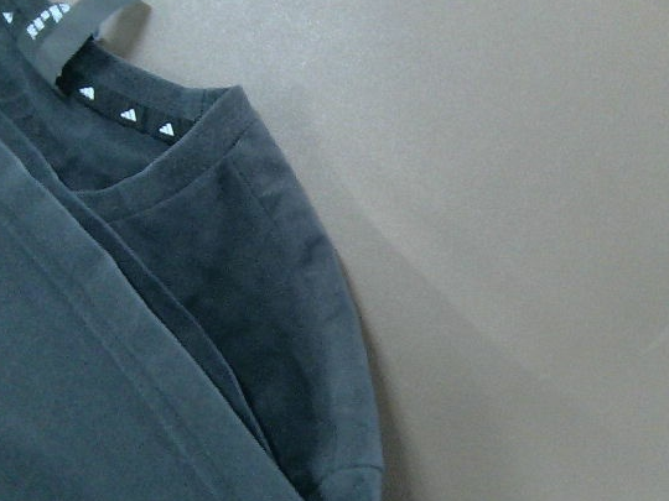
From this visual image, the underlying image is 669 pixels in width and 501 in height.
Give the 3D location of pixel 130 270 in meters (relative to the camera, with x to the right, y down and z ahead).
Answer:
(-0.078, 0.008, 0.219)

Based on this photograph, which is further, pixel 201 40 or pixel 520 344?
pixel 201 40

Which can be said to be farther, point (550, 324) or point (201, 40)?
point (201, 40)

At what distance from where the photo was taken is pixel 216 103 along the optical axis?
8.53 inches

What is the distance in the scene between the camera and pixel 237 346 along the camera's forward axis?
21.3 cm

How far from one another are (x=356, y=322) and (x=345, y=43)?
0.359ft

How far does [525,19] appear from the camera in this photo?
0.710ft

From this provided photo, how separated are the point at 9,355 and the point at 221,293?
86mm

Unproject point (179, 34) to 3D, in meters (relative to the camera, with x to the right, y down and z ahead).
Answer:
(-0.065, -0.090, 0.238)

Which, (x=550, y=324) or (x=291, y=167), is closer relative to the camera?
(x=550, y=324)

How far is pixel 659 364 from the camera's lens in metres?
0.19

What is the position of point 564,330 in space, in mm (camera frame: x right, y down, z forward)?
(80, 28, 200)

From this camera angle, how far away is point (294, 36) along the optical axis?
23.0 cm

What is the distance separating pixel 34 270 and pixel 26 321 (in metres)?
0.02

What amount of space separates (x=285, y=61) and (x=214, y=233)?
0.07 metres

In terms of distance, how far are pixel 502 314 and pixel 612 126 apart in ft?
0.26

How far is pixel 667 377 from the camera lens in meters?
0.19

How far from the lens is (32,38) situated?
0.788 ft

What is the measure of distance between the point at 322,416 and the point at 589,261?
108 millimetres

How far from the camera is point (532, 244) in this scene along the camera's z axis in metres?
0.21

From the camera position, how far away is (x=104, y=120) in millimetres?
235
